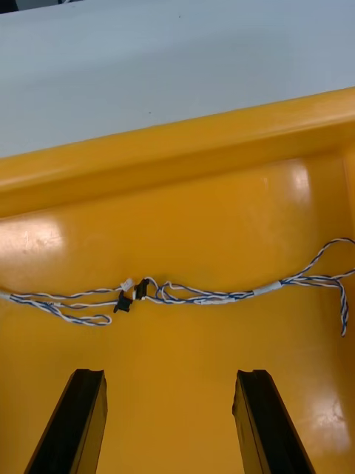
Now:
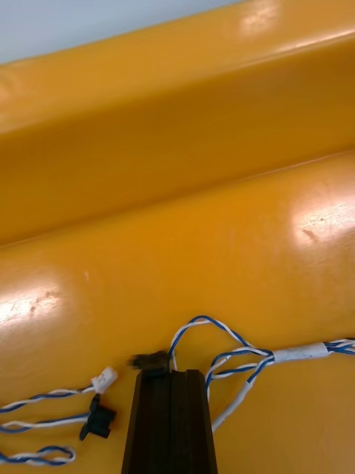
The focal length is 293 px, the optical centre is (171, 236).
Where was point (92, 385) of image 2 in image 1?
[121, 286]
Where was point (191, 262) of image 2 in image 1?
[179, 222]
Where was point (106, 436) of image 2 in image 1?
[128, 311]
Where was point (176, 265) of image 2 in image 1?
[170, 223]
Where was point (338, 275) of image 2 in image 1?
[262, 234]
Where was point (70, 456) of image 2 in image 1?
[108, 321]
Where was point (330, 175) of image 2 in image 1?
[267, 175]
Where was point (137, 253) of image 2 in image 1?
[148, 214]
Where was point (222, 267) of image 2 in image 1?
[197, 226]
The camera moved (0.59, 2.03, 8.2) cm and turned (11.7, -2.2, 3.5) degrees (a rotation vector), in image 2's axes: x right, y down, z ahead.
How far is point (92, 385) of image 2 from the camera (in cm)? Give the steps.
In image 1: (121, 286)
Lens distortion: small
With the camera's turn undone = (121, 286) rotated by (-11.7, 2.2, -3.5) degrees = (135, 353)
Parallax in x = 135 - 92 = 43 px
Pixels from centre = 135 - 171 = -36 px
Depth = (focal length * move right - pixels from centre * move ahead) / parallax = (293 * 0.59 - (-36) * 8.2) / 43 = (172.87 - (-295.2)) / 43 = 468.07 / 43 = 10.9 cm
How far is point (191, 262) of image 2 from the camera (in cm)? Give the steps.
In image 1: (179, 222)
Lens distortion: small
With the camera's turn undone = (179, 222) rotated by (-11.7, 2.2, -3.5) degrees = (191, 281)
Parallax in y = 281 - 262 = 19 px
Pixels from centre = 281 - 236 = 45 px
Depth = (focal length * move down - pixels from centre * move ahead) / parallax = (293 * 2.03 - 45 * 8.2) / 19 = (594.79 - 369) / 19 = 225.79 / 19 = 11.9 cm
